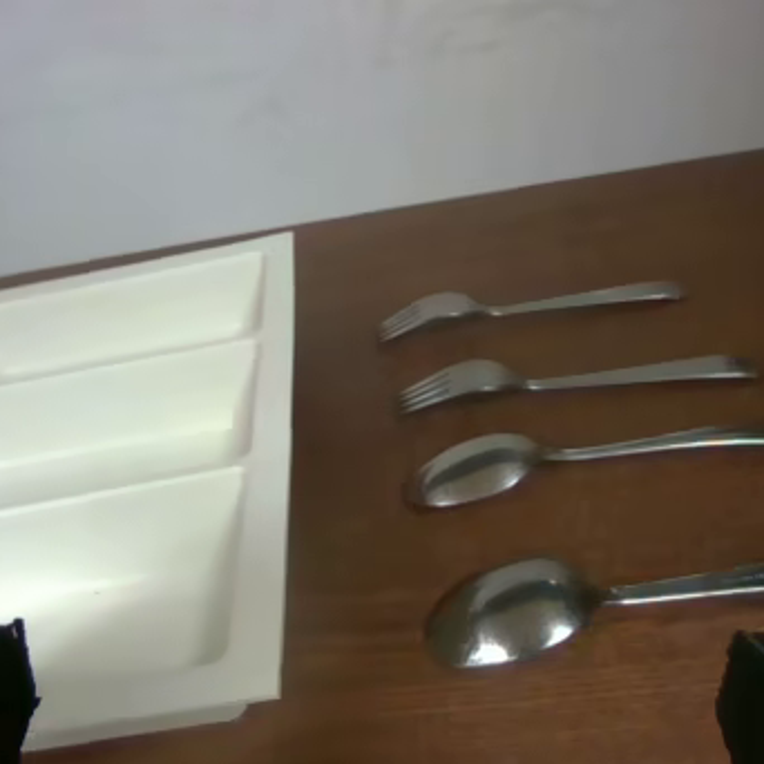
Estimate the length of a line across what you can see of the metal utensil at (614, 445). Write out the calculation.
Physical span ≈ 15.2 cm
Edge pixels: (409, 481), (726, 426)
Apparent span = √((726 - 409)² + (481 - 426)²) = 322 px
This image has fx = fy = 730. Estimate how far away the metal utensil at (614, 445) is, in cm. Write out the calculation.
Distance from the camera = focal length × physical span / apparent span = 730 × 15.2 / 322 = 34.5 cm
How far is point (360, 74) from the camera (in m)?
0.549
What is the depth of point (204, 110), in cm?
56.2
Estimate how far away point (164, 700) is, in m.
0.229
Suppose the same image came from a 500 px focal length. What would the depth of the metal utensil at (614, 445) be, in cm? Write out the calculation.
Distance from the camera = focal length × physical span / apparent span = 500 × 15.2 / 322 = 23.6 cm
